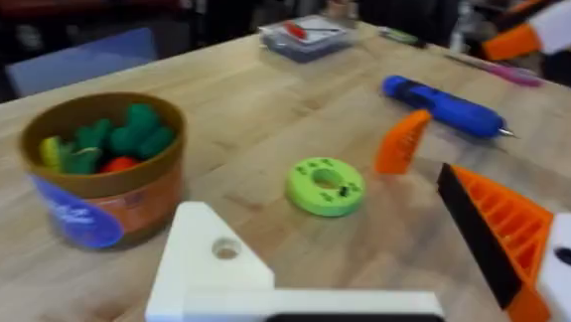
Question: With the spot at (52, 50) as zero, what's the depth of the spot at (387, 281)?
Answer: Looks like -96.8cm.

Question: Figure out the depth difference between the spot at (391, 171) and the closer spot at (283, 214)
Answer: About 8.0cm further away.

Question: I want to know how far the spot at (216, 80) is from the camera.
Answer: Looks like 64.1cm.

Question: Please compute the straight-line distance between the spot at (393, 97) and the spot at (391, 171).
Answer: Estimated: 22.8cm.

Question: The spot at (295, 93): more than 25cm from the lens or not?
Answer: Yep.

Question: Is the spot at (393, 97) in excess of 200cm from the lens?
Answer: Nope.

